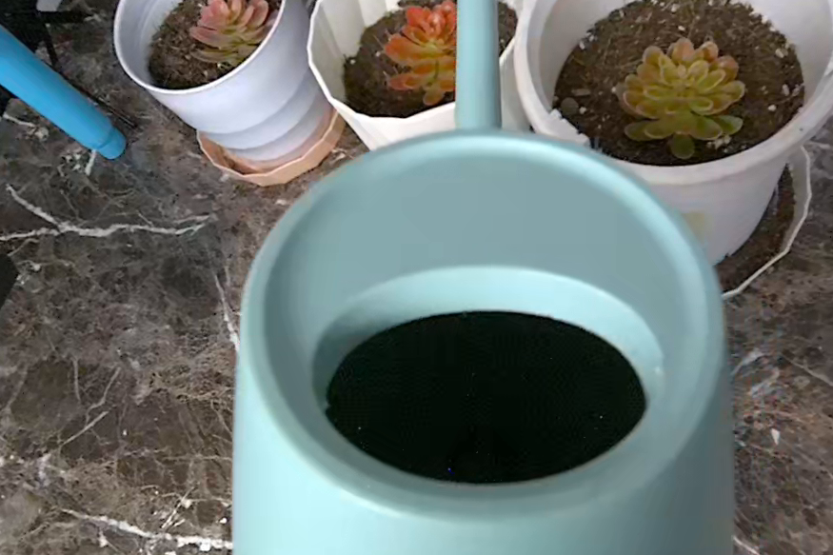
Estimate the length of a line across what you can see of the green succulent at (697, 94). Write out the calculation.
True size ≈ 6.1 cm
Opposite edges: (629, 115), (740, 81)
Apparent size = √((740 - 629)² + (115 - 81)²) = 116 px
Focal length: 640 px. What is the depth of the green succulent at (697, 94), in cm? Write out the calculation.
Distance = focal length · true size / apparent size = 640 · 6.1 / 116 = 33.7 cm
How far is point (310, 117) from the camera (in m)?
0.493
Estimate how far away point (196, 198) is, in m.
0.548
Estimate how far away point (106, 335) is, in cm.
53.1
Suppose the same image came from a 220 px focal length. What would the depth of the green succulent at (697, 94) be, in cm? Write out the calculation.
Distance = focal length · true size / apparent size = 220 · 6.1 / 116 = 11.6 cm
